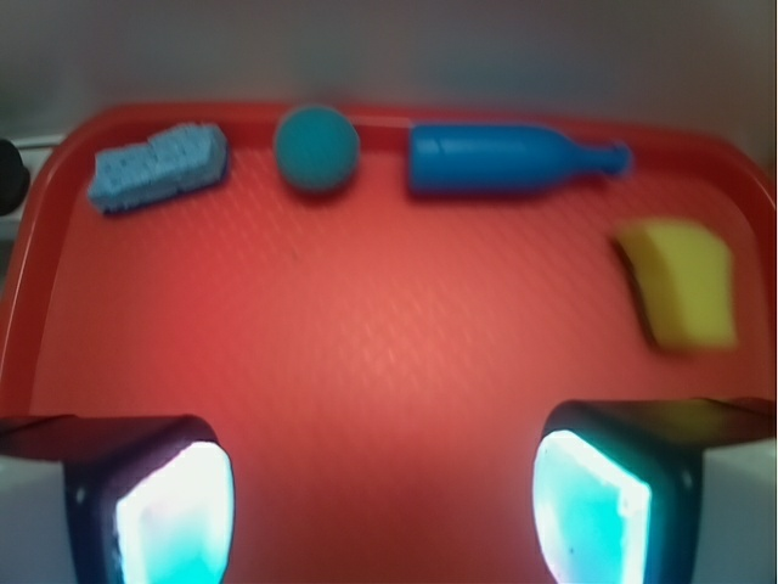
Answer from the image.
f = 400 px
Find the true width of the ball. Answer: 4.1 cm
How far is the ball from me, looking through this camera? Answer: 19.4 cm
